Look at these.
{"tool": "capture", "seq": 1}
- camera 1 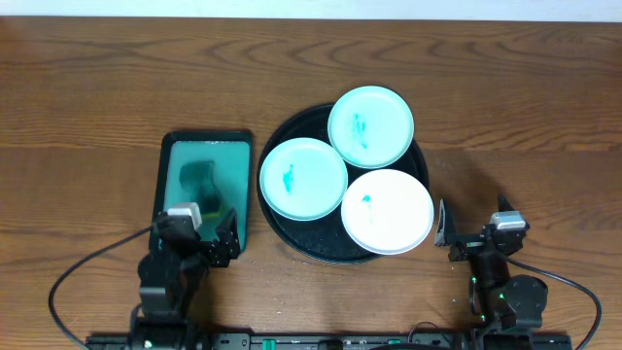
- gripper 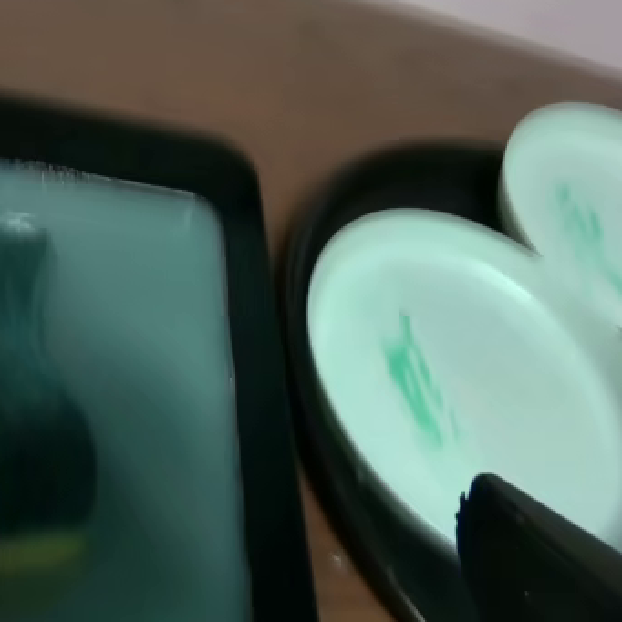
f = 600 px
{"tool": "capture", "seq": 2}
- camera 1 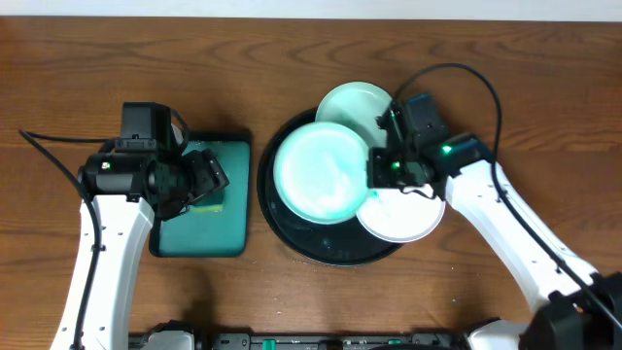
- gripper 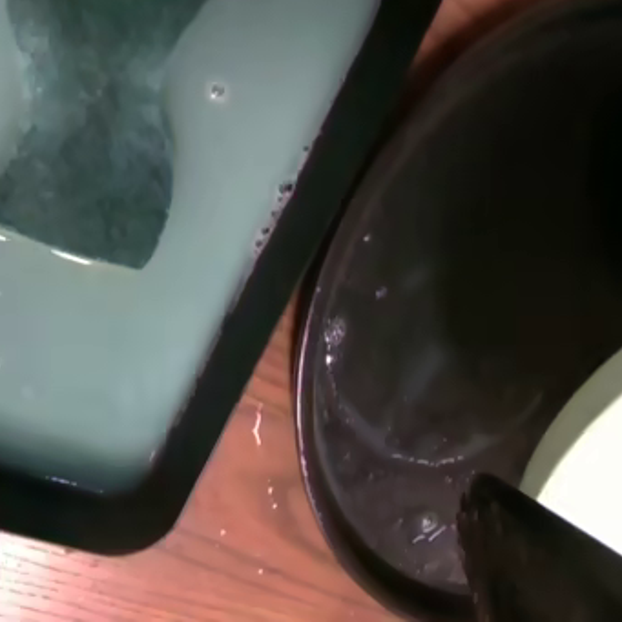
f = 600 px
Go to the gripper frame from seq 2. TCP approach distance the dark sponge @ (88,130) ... 15.9 cm
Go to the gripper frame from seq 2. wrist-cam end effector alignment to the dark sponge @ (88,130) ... 5.3 cm to the left / 2.9 cm up
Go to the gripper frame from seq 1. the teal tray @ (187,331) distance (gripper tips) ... 15.3 cm
